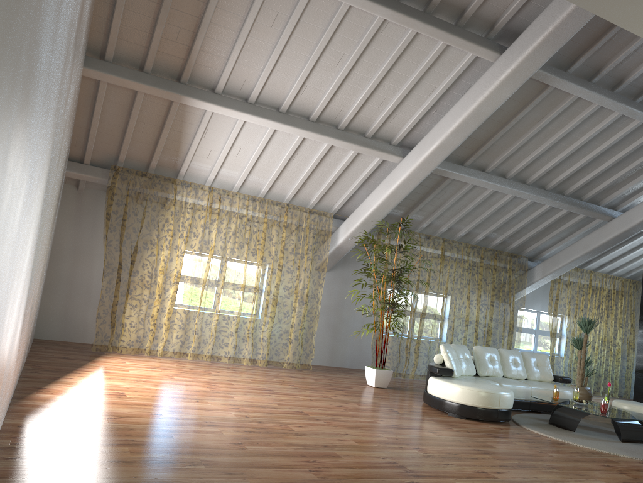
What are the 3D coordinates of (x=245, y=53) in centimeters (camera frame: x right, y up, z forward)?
(-88, 216, 641)

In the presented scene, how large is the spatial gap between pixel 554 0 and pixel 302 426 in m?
4.86

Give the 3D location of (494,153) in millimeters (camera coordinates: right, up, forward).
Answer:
(2571, 1311, 8277)

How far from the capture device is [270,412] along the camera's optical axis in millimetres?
5231

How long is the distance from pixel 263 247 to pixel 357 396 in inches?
551

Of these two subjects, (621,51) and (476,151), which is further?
(476,151)

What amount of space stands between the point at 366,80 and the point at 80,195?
4608 millimetres

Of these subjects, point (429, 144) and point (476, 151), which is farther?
point (476, 151)

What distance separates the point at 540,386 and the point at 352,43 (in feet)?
17.3

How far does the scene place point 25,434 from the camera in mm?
3487

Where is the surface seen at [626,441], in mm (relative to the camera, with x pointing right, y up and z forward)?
(3541, -2318, 6455)

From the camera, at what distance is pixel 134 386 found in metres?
5.53

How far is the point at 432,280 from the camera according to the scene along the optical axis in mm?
14463

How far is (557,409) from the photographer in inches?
263

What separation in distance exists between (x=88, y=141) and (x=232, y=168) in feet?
6.47

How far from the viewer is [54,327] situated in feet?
26.7

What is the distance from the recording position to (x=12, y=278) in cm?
219

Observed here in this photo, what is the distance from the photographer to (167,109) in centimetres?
710

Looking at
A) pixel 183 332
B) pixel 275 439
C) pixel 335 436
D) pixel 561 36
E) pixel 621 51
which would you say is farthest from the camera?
pixel 183 332

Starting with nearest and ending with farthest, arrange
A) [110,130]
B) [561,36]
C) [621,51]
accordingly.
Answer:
[561,36] < [621,51] < [110,130]

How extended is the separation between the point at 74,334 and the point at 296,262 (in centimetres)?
677

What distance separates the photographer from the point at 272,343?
13.8 meters

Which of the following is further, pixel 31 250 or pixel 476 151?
pixel 476 151
